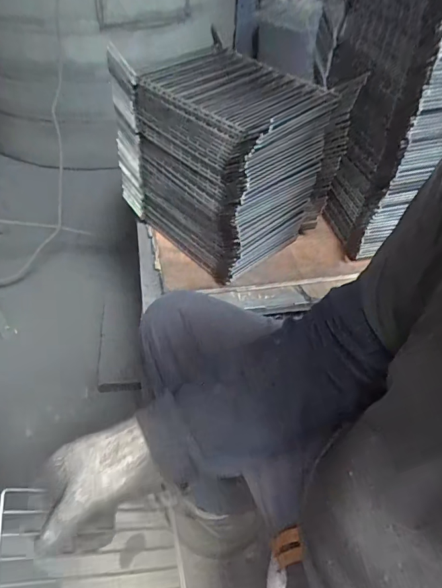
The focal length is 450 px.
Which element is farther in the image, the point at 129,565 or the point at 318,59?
the point at 318,59

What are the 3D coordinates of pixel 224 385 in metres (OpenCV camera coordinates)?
(0.004, 0.094, 0.458)

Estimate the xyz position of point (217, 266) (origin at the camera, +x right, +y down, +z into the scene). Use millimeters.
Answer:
(-6, -45, 736)

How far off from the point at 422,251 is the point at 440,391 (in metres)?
0.111

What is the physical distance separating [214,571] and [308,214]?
0.690 metres

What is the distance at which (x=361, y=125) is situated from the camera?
0.682 metres

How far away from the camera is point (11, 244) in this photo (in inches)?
59.28

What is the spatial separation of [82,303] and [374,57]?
1098 millimetres

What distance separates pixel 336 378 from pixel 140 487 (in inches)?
8.57

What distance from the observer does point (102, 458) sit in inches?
16.70

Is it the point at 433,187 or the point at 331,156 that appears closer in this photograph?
the point at 433,187

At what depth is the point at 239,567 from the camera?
85.6 centimetres

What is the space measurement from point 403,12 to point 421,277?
451 millimetres

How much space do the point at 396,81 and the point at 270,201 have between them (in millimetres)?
235

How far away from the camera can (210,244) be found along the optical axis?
718 mm

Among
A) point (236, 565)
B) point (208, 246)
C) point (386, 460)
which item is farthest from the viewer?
point (236, 565)

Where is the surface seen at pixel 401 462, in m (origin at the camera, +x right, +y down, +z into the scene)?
(0.126, 0.117, 0.311)

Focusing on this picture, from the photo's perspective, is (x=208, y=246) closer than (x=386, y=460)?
No

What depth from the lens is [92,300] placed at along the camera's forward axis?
1.443m

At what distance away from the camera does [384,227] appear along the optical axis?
0.745 meters

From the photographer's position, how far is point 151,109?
630 millimetres

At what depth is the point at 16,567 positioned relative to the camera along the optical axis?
60.0 centimetres

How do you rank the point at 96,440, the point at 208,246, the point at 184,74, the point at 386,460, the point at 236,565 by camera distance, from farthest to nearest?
the point at 236,565 > the point at 208,246 > the point at 184,74 > the point at 96,440 > the point at 386,460
